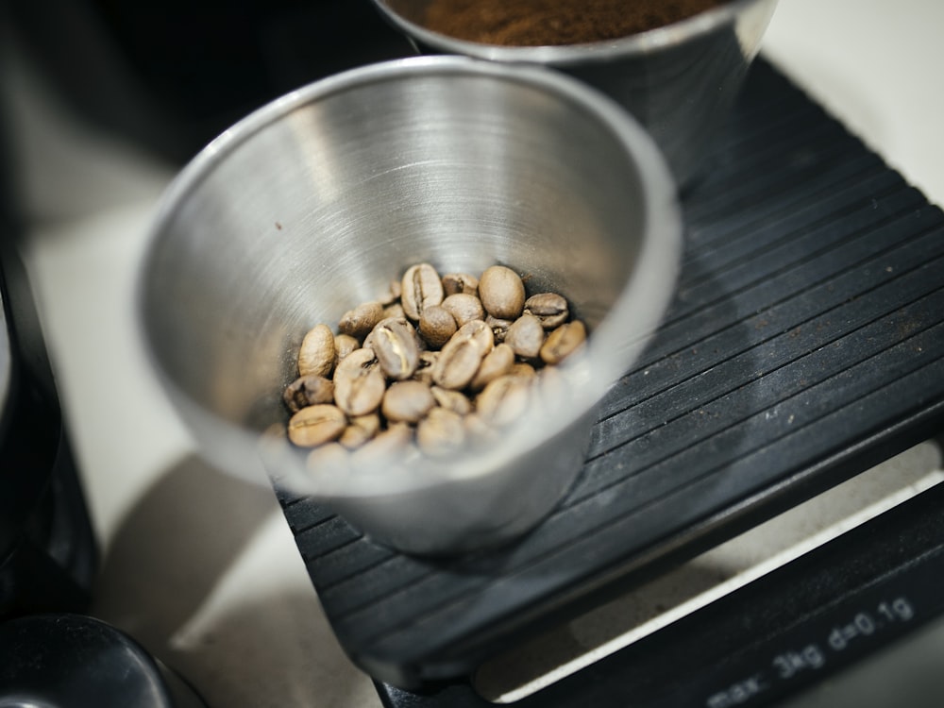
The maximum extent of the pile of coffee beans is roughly 4.5 centimetres.
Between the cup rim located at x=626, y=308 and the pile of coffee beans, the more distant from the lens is the pile of coffee beans.
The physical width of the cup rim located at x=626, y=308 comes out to 6.7 centimetres.
